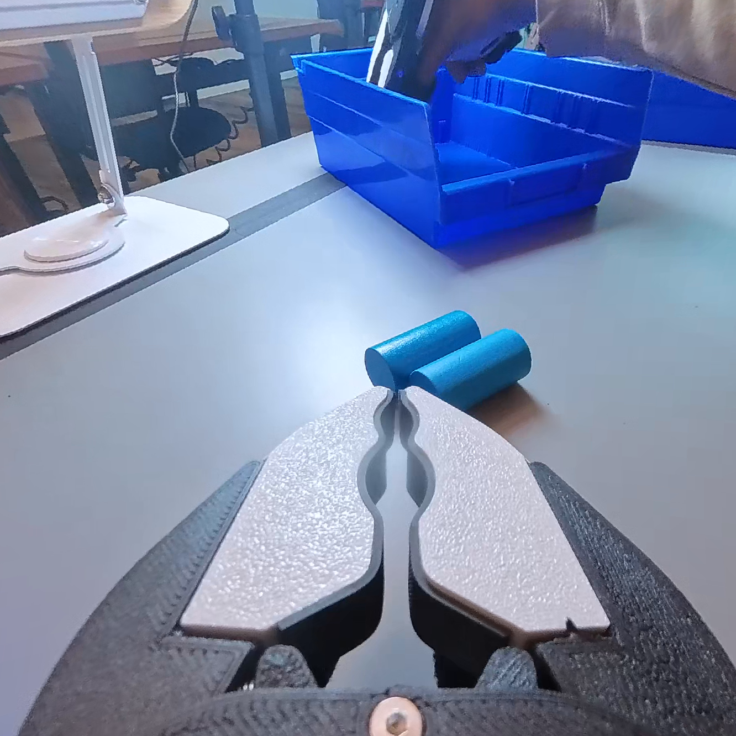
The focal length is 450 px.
How far is the surface at <406, 499> from the surface at <715, 380>? Use a full sentence. The direct distance between the surface at <406, 499> and the surface at <715, 380> works out to 191 mm.
The surface at <287, 494> vs the surface at <215, 116>: is the first one farther from the camera? No.
Checking: how far is the surface at <46, 63> from my camera right now? Use a full sentence. As far as I can tell, the surface at <46, 63> is 1350 mm from the camera.
